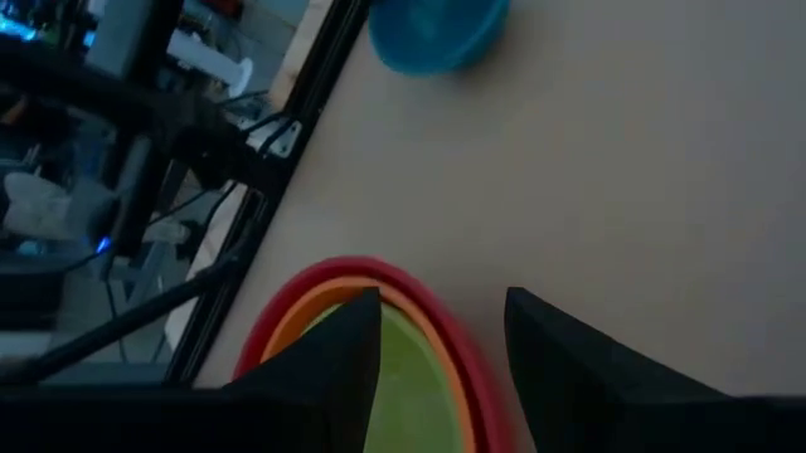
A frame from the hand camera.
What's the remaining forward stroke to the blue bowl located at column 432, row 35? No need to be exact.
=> 0.37 m.
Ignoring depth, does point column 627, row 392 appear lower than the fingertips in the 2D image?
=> Yes.
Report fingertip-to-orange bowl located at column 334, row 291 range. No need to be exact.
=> 0.22 m.
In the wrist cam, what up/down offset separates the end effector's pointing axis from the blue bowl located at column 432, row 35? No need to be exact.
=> Up: 0.09 m.
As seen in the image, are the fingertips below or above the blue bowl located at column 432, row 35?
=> Below.
